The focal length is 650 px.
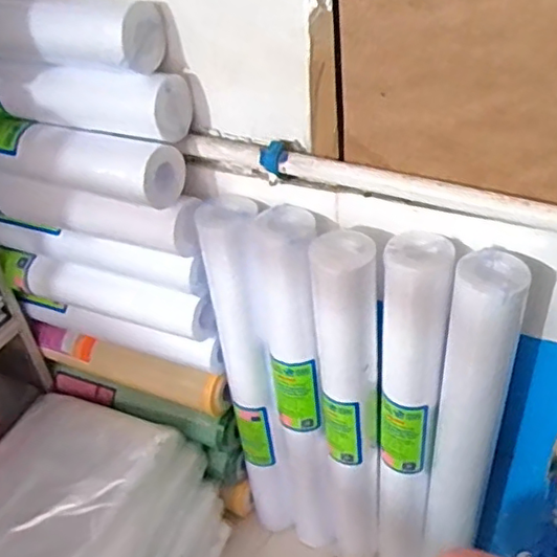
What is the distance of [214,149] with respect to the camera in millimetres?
634

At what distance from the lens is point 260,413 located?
767mm

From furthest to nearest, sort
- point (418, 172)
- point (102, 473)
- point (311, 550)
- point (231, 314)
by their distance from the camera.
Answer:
point (311, 550), point (102, 473), point (231, 314), point (418, 172)

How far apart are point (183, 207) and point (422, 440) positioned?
33.9cm

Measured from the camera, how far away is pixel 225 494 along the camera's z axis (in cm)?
89.2

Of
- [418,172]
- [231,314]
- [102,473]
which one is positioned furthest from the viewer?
[102,473]

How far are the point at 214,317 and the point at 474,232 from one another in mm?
305

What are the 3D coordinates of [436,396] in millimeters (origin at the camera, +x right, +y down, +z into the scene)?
(155, 115, 627)

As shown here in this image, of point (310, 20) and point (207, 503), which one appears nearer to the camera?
point (310, 20)

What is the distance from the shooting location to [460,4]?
0.451 meters

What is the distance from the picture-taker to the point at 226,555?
2.974 ft

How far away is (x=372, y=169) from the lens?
1.839 feet

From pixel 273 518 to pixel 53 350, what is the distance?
37.4 cm

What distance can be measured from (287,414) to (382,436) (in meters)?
0.109

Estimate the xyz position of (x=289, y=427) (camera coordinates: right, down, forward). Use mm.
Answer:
(14, 173, 755)

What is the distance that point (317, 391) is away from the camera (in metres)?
0.698

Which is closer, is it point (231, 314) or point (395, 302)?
point (395, 302)

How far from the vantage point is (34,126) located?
2.197 ft

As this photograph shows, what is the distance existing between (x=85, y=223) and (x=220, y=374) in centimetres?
23.0

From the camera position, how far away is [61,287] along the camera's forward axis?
0.813 metres

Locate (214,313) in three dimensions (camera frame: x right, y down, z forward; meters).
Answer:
(-0.070, 0.038, 0.718)

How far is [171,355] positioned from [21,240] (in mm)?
231

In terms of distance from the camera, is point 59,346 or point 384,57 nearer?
point 384,57
